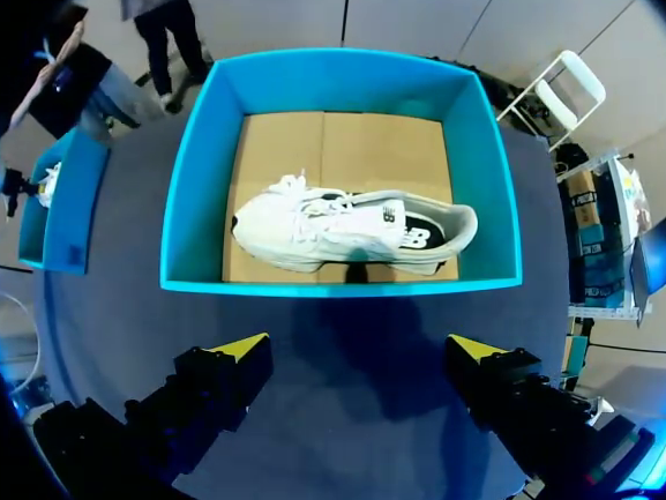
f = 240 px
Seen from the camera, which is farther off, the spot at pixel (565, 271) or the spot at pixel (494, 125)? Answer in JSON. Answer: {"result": "spot at pixel (565, 271)"}
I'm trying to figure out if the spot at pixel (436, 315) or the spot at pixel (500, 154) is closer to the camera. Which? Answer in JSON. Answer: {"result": "spot at pixel (500, 154)"}
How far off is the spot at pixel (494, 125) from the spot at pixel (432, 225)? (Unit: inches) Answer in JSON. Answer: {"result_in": 6.3}
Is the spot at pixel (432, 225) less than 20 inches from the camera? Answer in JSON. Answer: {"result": true}
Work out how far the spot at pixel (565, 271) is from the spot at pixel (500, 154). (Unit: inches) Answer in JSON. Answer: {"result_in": 14.2}
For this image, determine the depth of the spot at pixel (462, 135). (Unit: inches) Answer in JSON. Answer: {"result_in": 11.9}
